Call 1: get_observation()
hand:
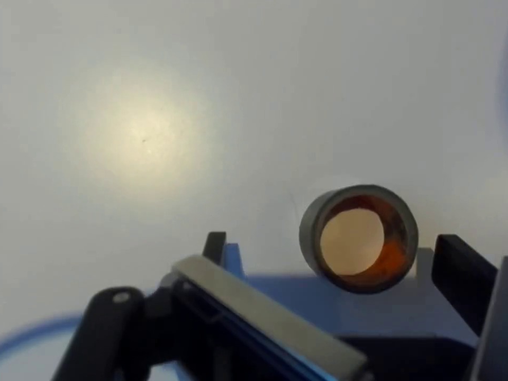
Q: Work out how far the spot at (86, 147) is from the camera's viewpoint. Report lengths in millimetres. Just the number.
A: 182
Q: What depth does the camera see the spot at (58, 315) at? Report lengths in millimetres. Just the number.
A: 175
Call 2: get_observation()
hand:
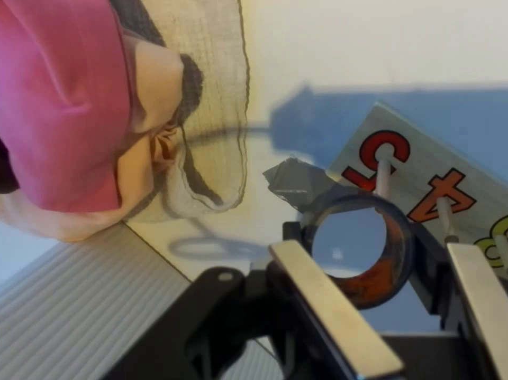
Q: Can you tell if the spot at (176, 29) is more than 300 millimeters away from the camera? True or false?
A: false
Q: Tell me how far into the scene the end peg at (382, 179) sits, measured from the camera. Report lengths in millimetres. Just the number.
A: 212
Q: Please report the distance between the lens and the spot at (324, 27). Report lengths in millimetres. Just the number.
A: 207
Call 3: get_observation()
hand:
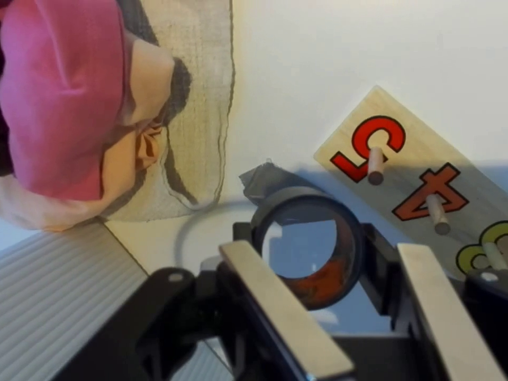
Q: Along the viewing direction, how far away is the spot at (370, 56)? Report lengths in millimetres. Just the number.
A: 219
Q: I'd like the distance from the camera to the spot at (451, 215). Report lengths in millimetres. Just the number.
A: 229
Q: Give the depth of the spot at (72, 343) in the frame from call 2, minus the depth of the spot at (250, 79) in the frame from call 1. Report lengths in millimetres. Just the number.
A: 53
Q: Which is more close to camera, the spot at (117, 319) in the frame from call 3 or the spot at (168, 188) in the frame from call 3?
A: spot at (117, 319) in the frame from call 3
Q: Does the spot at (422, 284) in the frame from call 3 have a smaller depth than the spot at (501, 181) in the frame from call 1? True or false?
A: true
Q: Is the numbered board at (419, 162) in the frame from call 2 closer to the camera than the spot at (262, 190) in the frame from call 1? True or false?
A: false
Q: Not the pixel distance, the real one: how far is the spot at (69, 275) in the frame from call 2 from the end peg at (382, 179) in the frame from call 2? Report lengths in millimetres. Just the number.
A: 211
